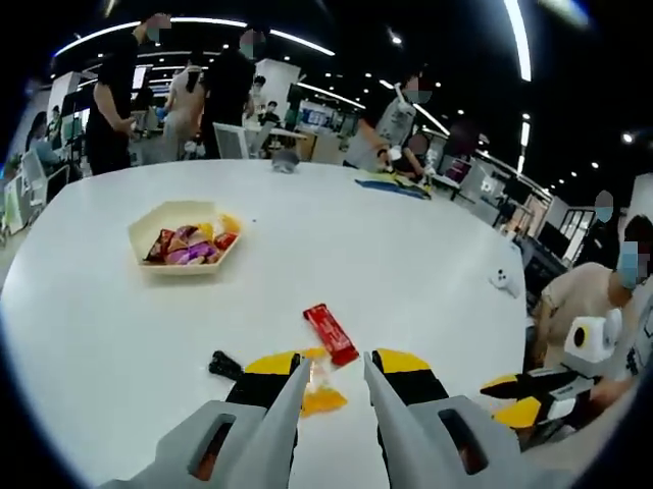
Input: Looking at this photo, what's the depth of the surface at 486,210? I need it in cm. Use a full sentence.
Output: The z-distance from the camera to the surface at 486,210 is 367.5cm.
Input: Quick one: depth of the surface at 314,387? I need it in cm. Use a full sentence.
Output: Looking through the camera, the surface at 314,387 is about 17.4cm away.
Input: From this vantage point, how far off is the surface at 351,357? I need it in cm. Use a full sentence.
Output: The surface at 351,357 is at a depth of 22.5cm.
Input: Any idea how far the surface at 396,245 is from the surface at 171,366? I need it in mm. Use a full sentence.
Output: The estimated distance from the surface at 171,366 to the surface at 396,245 is 505mm.
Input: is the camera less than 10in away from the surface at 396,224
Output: No.
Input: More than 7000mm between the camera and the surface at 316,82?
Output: No.
